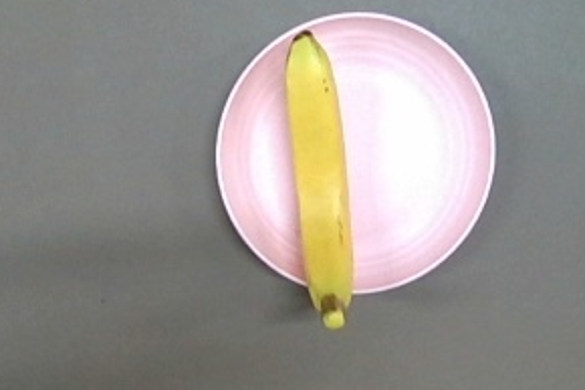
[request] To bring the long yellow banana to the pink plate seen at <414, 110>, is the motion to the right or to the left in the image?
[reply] Right.
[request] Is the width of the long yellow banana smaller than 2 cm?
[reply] No.
